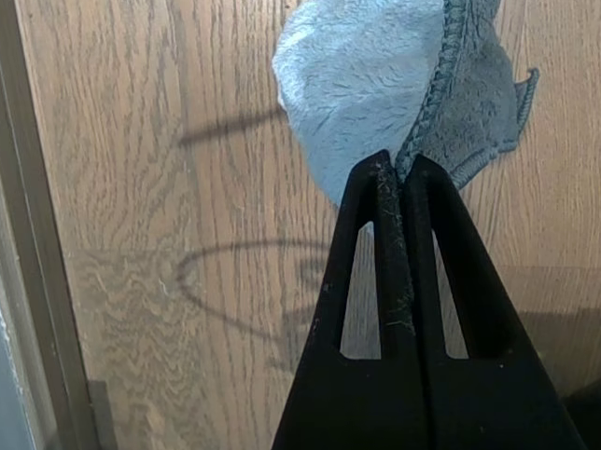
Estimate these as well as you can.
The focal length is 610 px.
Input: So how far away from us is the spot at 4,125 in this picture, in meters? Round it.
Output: I'd estimate 0.47 m.
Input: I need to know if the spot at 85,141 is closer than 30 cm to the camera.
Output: no
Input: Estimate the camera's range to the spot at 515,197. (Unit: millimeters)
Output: Roughly 503 mm.
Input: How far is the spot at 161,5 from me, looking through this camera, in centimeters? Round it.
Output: It's 46 cm away.
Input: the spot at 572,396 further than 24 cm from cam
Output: yes
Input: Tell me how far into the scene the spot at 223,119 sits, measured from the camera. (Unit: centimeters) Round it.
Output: Roughly 50 cm.
